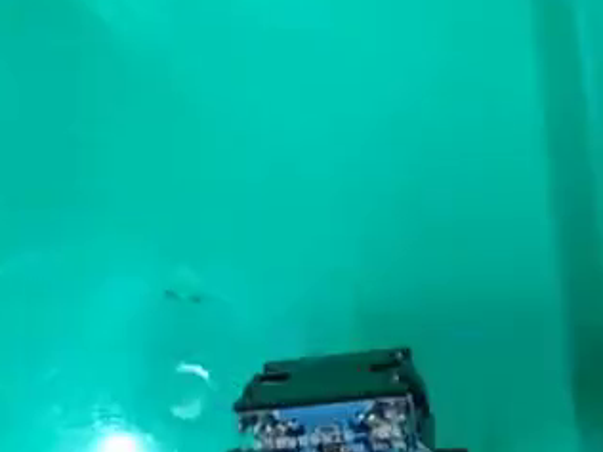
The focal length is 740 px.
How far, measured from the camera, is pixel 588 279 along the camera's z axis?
0.171 m

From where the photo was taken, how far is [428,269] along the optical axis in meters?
0.184

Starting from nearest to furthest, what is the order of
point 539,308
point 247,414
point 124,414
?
point 247,414
point 539,308
point 124,414

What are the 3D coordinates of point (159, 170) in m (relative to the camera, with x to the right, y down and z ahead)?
(-0.038, -0.015, 0.205)

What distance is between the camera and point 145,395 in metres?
0.198

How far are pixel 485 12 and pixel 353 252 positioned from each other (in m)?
0.071

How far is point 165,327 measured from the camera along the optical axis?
0.654ft

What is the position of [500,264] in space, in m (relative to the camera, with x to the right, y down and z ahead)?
(0.049, 0.009, 0.179)

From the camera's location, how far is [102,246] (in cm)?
20.6

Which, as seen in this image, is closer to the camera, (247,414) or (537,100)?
(247,414)

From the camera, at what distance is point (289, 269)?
19.3 cm

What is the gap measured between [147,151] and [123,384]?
0.062 m

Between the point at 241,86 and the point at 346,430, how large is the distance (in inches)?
4.16

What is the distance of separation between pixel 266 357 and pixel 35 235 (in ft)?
0.240

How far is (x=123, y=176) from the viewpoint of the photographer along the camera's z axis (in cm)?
20.7

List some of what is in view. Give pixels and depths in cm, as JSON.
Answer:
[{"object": "green tray floor", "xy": [165, 105], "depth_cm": 20.6}]

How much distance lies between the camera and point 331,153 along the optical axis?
0.193 meters

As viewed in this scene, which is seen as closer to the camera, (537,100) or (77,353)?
(537,100)
